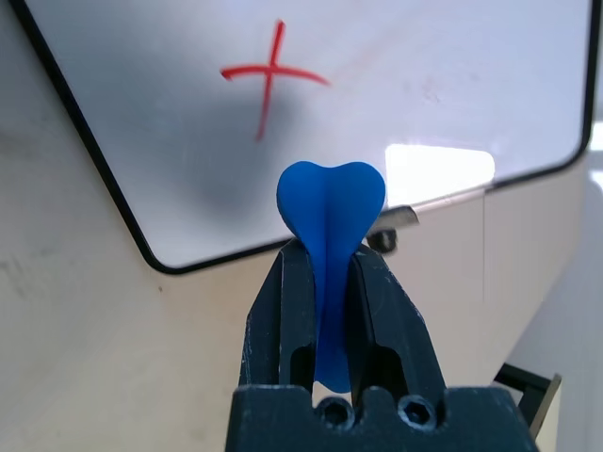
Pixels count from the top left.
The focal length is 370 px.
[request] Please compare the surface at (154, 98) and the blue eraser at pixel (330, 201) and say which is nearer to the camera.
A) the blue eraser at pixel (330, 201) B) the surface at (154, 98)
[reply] A
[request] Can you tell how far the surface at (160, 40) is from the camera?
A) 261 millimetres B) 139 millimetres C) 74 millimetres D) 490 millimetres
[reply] B
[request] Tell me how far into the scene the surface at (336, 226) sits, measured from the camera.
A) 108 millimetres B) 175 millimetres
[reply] A
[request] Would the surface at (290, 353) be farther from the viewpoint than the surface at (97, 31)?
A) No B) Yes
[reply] A
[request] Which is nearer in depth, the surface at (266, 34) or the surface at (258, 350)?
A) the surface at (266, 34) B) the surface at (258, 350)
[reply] B
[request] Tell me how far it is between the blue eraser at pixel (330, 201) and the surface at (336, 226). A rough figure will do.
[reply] 7 millimetres
